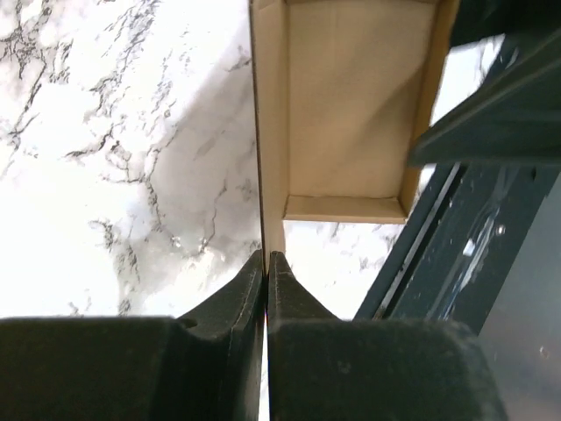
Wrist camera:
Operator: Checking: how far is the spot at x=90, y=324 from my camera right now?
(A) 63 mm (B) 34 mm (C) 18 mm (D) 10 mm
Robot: B
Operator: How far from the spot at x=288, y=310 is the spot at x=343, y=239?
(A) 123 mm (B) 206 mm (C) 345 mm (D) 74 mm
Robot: B
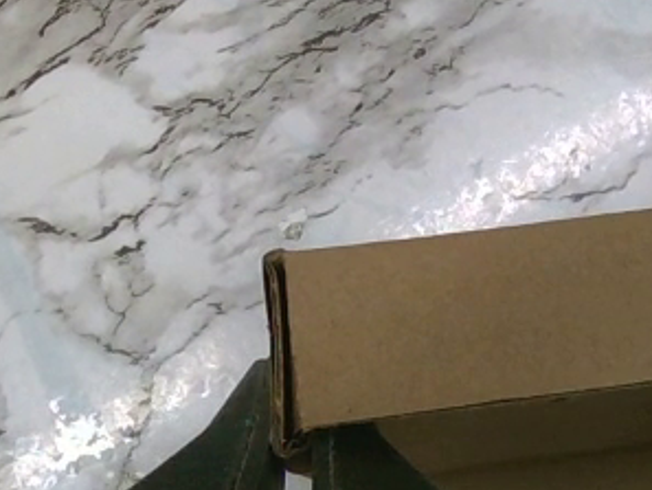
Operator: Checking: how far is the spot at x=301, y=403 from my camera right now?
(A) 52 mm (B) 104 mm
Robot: B
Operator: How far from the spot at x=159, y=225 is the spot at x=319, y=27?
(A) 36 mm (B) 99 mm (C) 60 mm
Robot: C
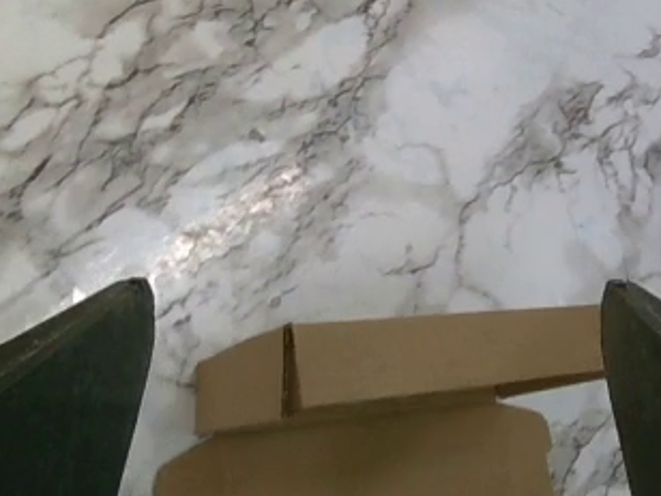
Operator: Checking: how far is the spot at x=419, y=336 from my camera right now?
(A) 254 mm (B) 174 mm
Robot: A
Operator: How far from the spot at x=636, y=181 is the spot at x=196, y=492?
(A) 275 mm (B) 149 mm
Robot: A
